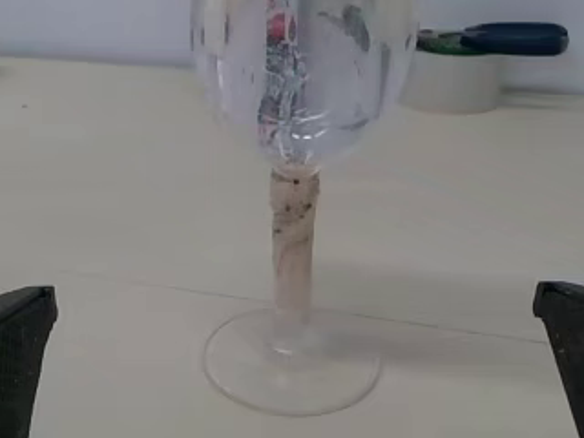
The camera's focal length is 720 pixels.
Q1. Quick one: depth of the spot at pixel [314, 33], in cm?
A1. 20.9

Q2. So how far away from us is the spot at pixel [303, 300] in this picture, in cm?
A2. 27.2

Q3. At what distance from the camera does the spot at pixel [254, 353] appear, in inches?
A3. 10.9

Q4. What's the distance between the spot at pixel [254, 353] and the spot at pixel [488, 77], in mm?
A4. 343

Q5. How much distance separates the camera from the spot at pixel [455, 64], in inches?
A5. 20.7

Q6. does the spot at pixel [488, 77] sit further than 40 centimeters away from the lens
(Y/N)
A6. Y

